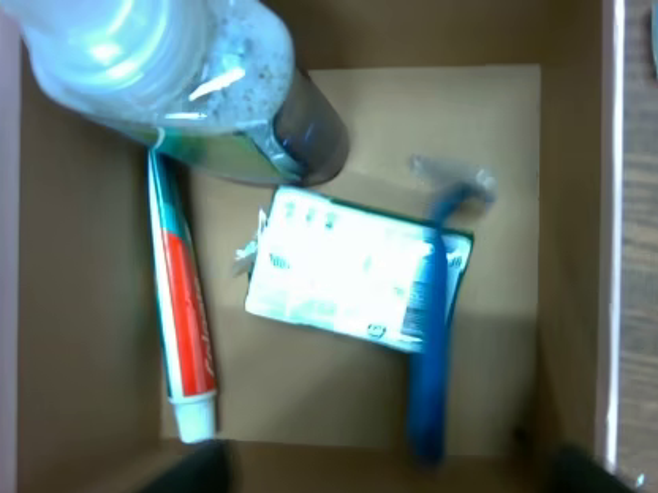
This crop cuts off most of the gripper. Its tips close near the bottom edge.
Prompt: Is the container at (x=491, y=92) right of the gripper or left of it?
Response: Right.

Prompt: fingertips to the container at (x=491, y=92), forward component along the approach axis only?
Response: 182 mm.

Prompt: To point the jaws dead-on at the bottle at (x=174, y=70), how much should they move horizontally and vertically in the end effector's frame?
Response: 53 mm to the left, 66 mm up.

